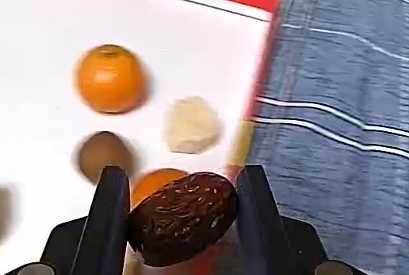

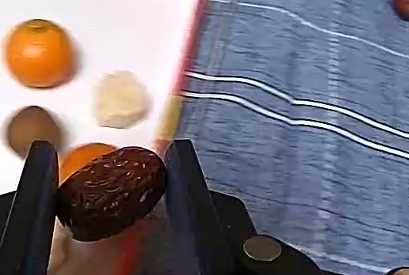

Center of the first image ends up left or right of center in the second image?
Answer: left
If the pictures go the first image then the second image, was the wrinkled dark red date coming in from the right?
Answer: yes
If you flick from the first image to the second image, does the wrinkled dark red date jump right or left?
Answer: left
